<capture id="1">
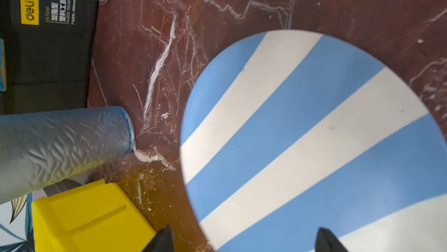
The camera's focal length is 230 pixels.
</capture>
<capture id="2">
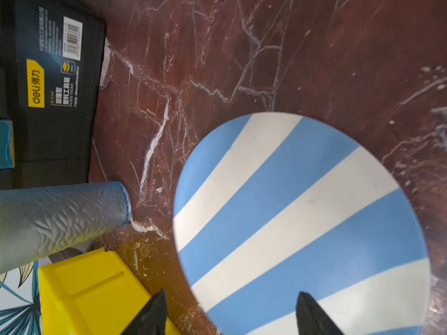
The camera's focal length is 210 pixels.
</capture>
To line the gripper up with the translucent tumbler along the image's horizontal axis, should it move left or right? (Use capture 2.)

Left.

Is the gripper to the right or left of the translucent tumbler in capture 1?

Right.

